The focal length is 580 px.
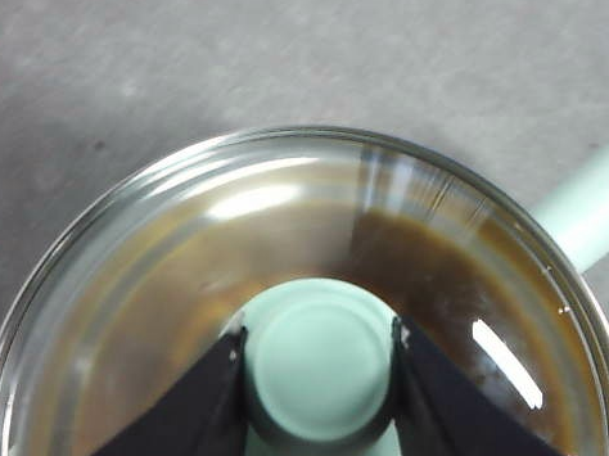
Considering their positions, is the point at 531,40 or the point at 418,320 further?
the point at 531,40

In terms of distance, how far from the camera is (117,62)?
0.351 m

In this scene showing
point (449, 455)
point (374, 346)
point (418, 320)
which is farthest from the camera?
point (418, 320)

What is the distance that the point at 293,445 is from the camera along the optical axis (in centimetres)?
10.4

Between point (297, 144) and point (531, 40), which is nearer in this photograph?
point (297, 144)

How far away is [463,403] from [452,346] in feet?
0.275

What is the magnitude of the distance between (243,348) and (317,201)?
7.8cm

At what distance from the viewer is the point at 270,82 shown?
1.166ft

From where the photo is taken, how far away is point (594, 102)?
0.368 metres

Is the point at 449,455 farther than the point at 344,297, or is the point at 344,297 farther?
the point at 344,297

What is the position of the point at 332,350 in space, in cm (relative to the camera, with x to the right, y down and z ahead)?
(0.5, 2.3, 11.0)

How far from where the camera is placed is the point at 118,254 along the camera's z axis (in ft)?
0.538

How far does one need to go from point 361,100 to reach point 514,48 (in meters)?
0.113

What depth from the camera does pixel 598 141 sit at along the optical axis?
0.359m

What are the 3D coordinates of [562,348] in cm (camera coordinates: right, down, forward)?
(7.0, 3.3, 15.9)

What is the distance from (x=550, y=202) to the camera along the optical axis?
21.4 cm

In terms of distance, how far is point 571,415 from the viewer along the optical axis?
0.155 meters

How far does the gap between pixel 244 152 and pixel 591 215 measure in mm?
127

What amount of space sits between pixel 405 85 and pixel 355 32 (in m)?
0.049

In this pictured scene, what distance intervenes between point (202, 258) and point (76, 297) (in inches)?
1.37

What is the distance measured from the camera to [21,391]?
14.9cm

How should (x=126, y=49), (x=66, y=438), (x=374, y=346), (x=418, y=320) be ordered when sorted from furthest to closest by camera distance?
1. (x=126, y=49)
2. (x=418, y=320)
3. (x=66, y=438)
4. (x=374, y=346)

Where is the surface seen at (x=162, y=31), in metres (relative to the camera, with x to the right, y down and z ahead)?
(-0.088, -0.123, 0.361)
